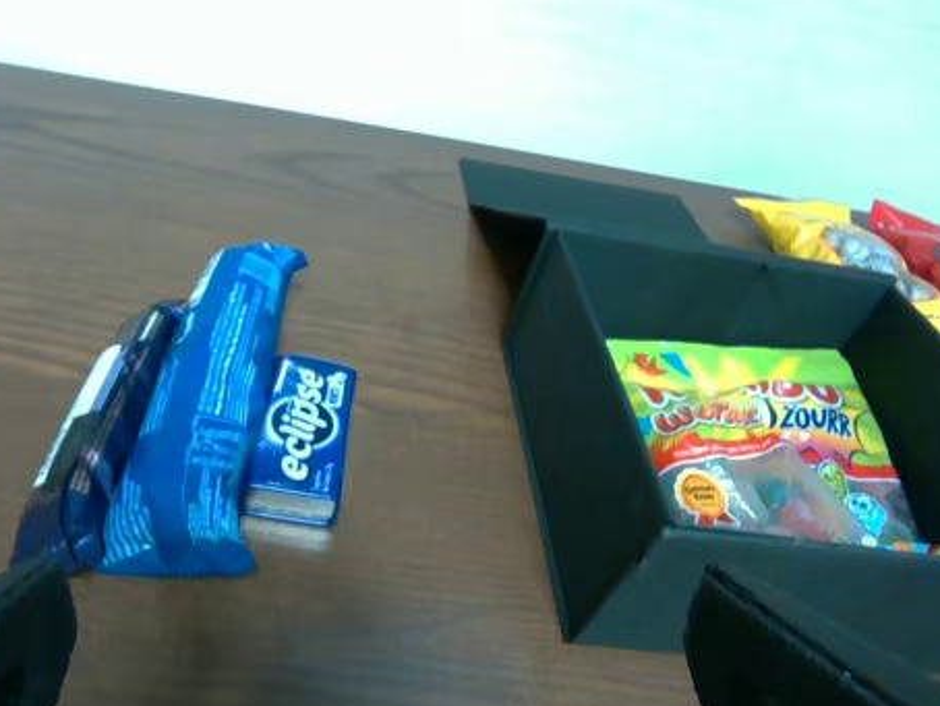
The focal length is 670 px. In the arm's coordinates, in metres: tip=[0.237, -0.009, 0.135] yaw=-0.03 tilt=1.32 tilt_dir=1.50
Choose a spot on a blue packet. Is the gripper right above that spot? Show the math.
Blue packet: at (174, 522)
Going straight down, the gripper lands: below the image
Offset right in the image ~ -0.048 m
Offset up in the image ~ 0.091 m
Image right, in the arm's axes = (cos(yaw), sin(yaw)) = (cos(-0.03), sin(-0.03)) = (1.000, -0.030)
Image up, in the arm's axes = (-sin(yaw), cos(yaw)) = (0.030, 1.000)
Move = offset right * image right + offset up * image up = -0.048 * (1.000, -0.030) + 0.091 * (0.030, 1.000) = (-0.045, 0.092) m
Goal = tip + move = (0.237, -0.009) + (-0.045, 0.092) = (0.192, 0.083) m
Length of the move = sqrt((-0.045)**2 + 0.092**2) = 0.102 m
Lined up (within 0.02 m)? 0.102 >= 0.02, so no
